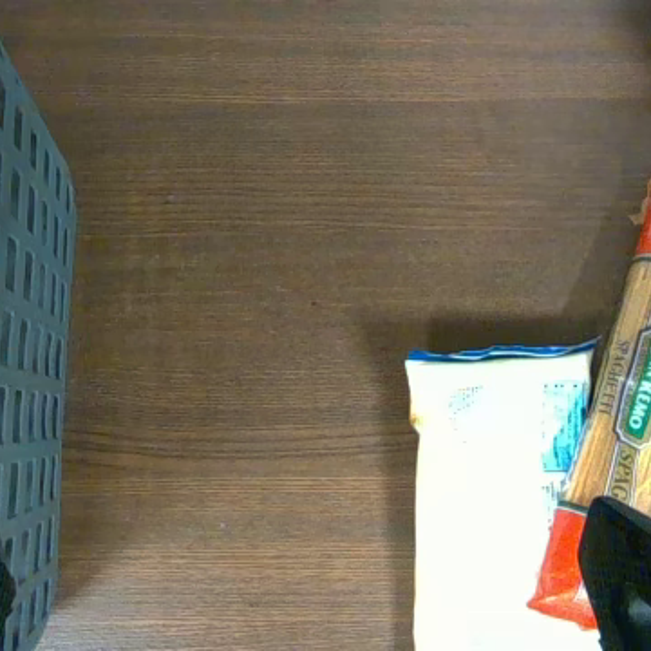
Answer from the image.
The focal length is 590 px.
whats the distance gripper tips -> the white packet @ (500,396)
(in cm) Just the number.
31.9
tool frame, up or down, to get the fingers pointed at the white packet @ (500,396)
down
